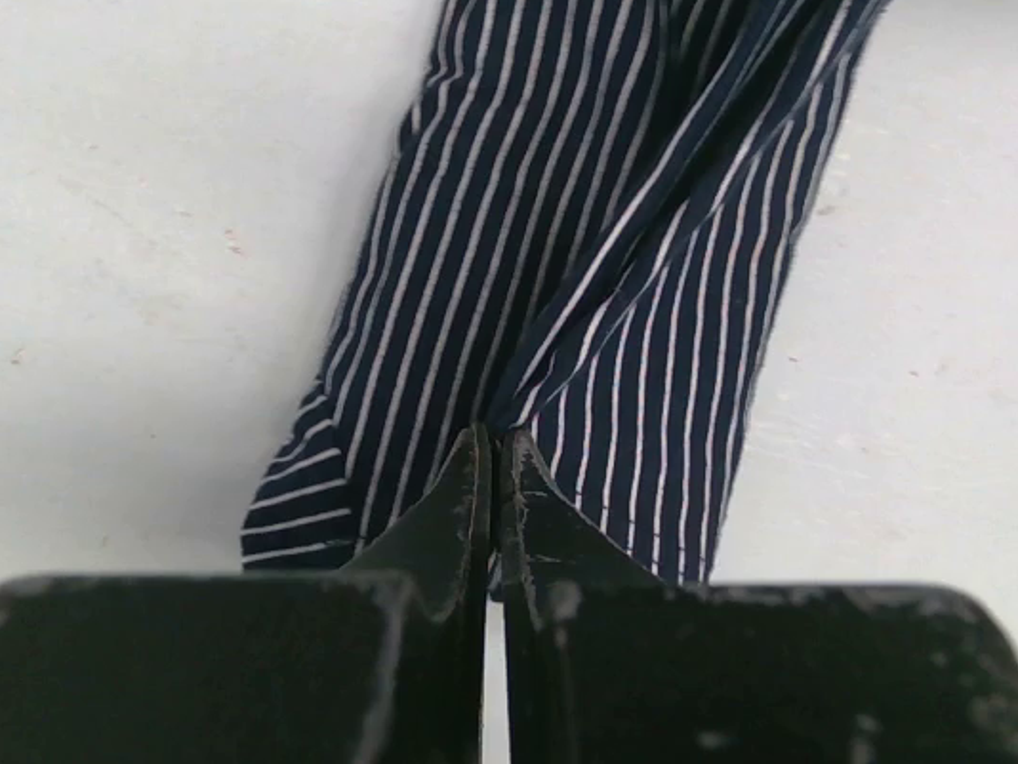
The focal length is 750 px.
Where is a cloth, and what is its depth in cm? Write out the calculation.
Location: (616, 136)
Edges: (394, 151), (778, 296)
Size in pixels = √((778 - 394)² + (296 - 151)²) = 410 px
Real size ≈ 10.7 cm
Depth = focal length × real size / size in pixels = 750 × 10.7 / 410 = 19.6 cm
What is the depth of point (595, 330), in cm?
19.4
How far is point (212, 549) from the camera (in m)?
0.202
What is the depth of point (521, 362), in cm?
19.1
